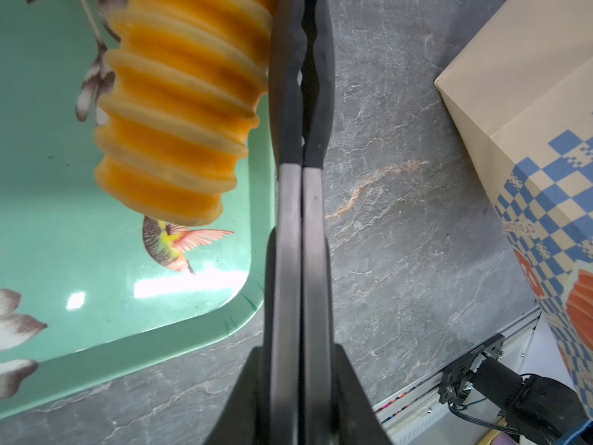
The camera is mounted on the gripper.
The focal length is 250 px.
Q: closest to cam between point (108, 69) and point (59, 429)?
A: point (108, 69)
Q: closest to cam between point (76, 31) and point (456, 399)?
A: point (76, 31)
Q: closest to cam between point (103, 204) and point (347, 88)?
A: point (103, 204)
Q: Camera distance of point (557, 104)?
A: about 16.9cm
